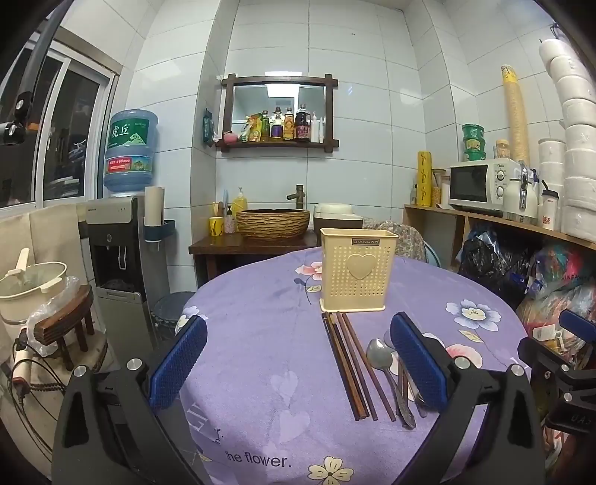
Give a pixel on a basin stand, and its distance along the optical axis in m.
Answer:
(254,243), 1.039 m

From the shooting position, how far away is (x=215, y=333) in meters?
0.340

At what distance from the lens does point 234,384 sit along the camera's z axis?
0.780ft

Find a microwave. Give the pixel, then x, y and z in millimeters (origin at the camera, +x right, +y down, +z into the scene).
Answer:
(480, 184), at (864, -312, 798)

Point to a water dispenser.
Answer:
(119,238)

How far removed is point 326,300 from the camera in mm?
422

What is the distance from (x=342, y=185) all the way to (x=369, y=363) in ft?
4.179

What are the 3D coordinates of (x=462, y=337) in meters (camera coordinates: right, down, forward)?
(0.289, 0.153, 0.306)

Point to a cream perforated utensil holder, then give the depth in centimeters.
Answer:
(357, 269), 40.2 centimeters

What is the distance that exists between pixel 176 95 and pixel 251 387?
4.139 ft

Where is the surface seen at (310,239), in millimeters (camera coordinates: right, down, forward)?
(57, -53, 1114)

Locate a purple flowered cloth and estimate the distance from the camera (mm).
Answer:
(260, 335), 343 mm

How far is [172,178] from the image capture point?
0.949 meters

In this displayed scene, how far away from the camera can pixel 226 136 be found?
1197 mm

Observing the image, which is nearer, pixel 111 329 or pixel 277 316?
pixel 277 316

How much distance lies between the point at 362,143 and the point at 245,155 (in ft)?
2.496

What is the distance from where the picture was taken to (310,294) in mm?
501

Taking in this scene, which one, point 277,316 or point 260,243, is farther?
point 260,243

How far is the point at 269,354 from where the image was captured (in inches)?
11.85

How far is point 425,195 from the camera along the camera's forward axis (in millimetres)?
1229

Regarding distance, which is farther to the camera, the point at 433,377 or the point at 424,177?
the point at 424,177

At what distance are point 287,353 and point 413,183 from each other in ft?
4.985
